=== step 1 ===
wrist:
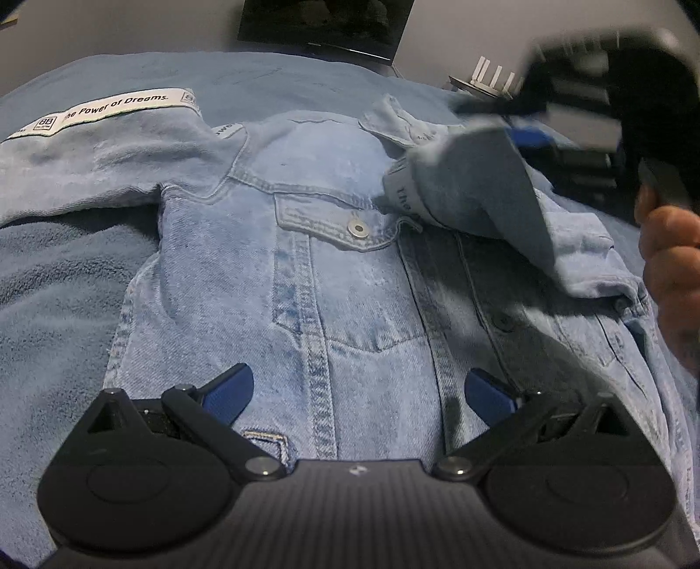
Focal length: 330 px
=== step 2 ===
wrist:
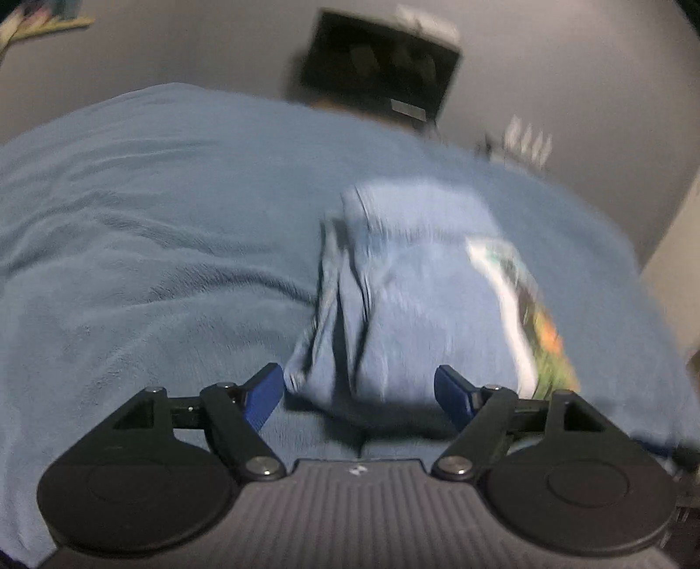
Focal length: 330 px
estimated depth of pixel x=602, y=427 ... 66 millimeters
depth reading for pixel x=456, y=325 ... 231 millimeters
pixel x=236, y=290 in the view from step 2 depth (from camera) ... 293 millimeters
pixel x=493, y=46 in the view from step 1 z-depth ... 1373 millimeters
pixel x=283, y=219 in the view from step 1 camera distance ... 232 millimeters
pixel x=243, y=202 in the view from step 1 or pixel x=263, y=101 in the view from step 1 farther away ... pixel x=263, y=101 in the view from step 1
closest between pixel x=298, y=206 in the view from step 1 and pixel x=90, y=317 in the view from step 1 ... pixel x=90, y=317 in the view from step 1
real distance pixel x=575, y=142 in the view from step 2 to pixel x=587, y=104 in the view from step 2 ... 300 millimeters
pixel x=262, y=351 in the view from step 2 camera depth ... 258 millimeters
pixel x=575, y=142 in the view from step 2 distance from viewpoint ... 1637 millimeters
